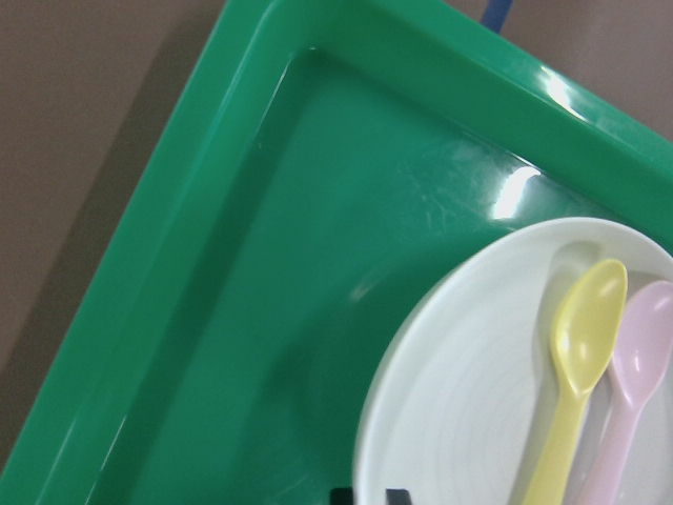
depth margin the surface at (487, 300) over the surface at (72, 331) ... 4.2 centimetres
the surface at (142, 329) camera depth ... 16.1 centimetres
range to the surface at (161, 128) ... 18.0 centimetres
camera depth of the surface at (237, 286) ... 18.5 centimetres
